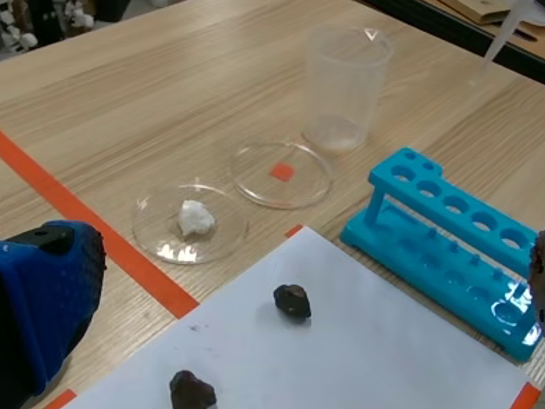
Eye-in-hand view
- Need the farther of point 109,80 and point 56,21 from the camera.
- Point 56,21
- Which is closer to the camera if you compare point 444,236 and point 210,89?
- Point 444,236
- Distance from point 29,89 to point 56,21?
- Approximately 147.4cm
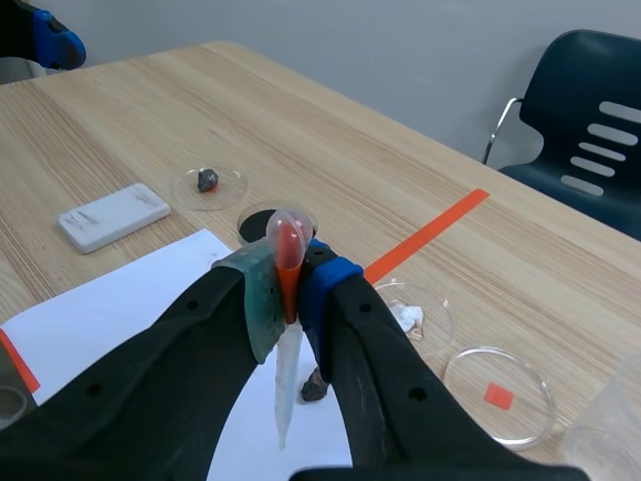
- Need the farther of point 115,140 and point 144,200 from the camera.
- Point 115,140
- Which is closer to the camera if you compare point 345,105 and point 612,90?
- Point 345,105
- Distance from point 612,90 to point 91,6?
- Approximately 136.7cm
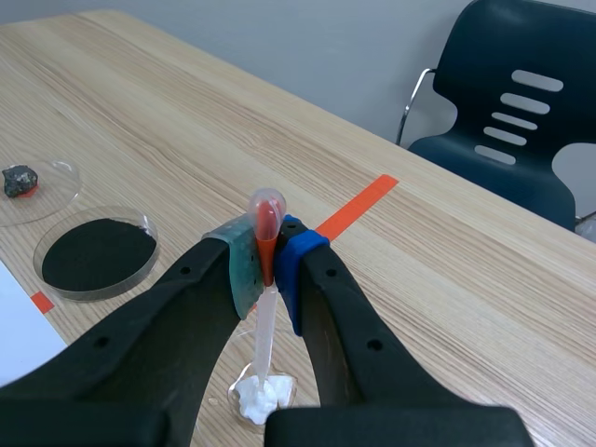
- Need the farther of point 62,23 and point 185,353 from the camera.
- Point 62,23
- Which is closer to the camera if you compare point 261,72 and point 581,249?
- Point 581,249
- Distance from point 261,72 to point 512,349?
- Approximately 102.9cm
